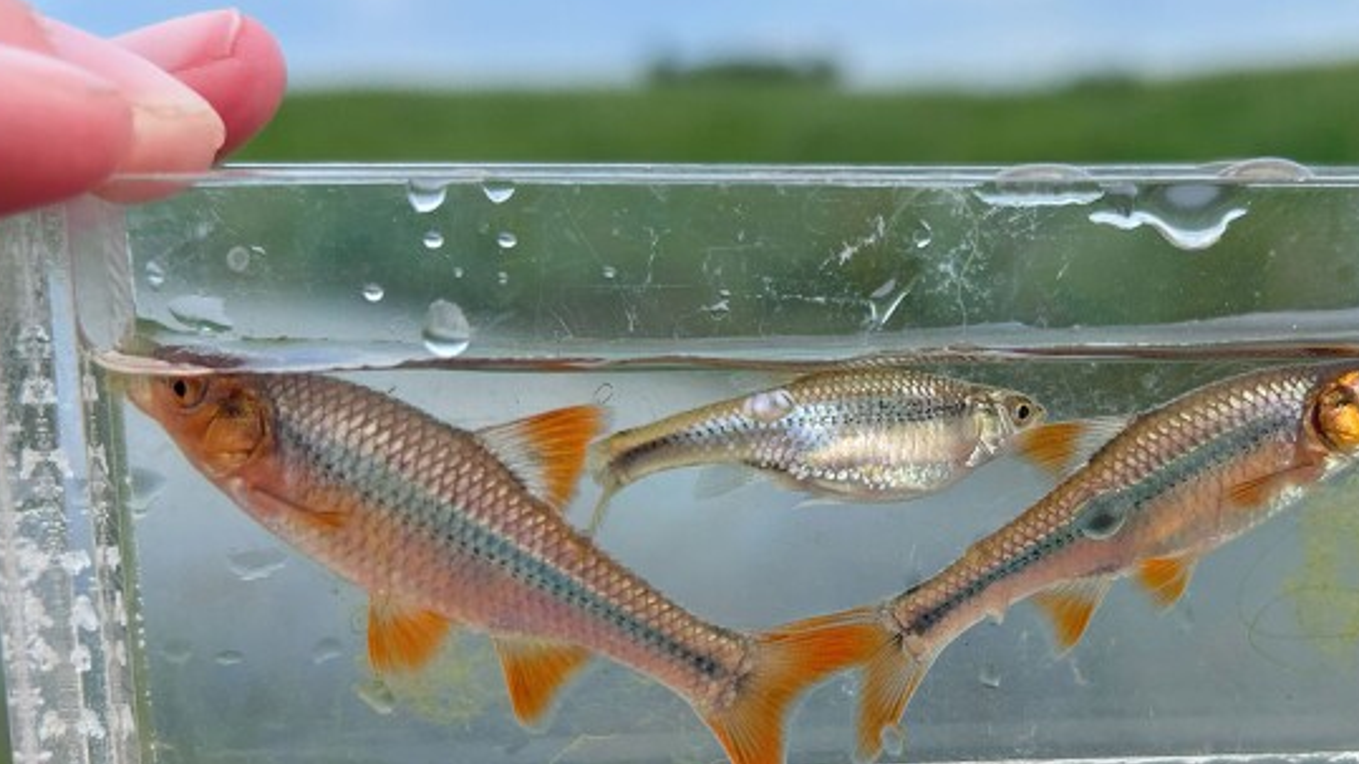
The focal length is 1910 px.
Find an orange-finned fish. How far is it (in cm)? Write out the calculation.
Location: (477, 548)
Edges: (150, 376), (790, 704)
Apparent span = √((790 − 150)² + (704 − 376)²) = 719 px
Actual span ≈ 5.5 cm
Distance = focal length × actual span ÷ apparent span = 1910 × 5.5 ÷ 719 = 14.6 cm
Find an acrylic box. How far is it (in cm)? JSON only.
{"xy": [747, 298], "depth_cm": 14.5}
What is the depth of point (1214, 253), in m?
0.149
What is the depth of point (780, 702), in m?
0.150
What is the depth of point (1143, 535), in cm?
15.2
